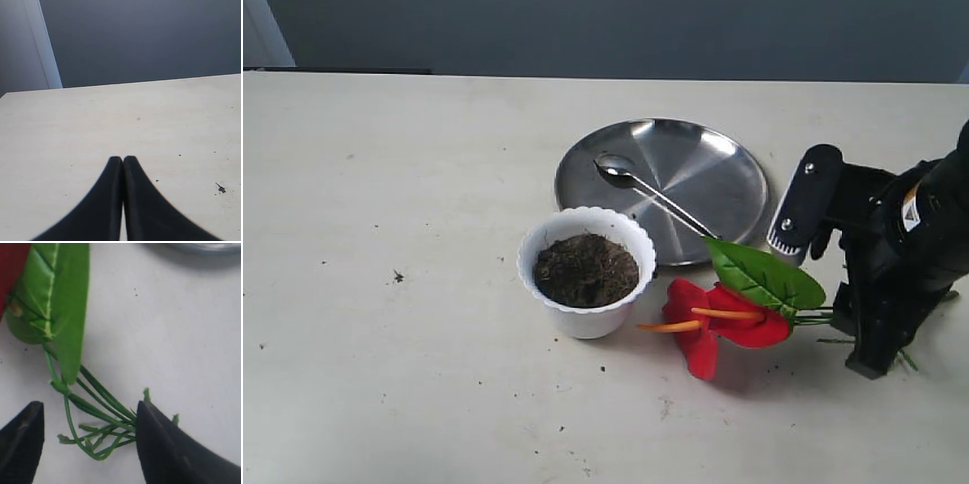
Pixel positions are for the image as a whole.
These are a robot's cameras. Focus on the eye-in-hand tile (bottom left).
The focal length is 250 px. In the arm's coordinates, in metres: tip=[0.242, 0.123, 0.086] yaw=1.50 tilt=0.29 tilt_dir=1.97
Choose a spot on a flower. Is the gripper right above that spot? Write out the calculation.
Flower: pixel (53, 318)
Spot straight below the gripper: (61, 365)
Offset right in the picture ~ -0.016 m
Offset up in the picture ~ 0.048 m
Picture right, in the arm's axes = (cos(yaw), sin(yaw)) = (cos(1.50), sin(1.50)) = (0.071, 0.997)
Picture up, in the arm's axes = (-sin(yaw), cos(yaw)) = (-0.997, 0.071)
Move = offset right * picture right + offset up * picture up = -0.016 * (0.071, 0.997) + 0.048 * (-0.997, 0.071) = (-0.049, -0.013) m
Goal = tip + move = (0.242, 0.123) + (-0.049, -0.013) = (0.193, 0.110) m
Distance to move = sqrt((-0.049)**2 + (-0.013)**2) = 0.051 m
Lined up (within 0.02 m)? 0.051 >= 0.02, so no
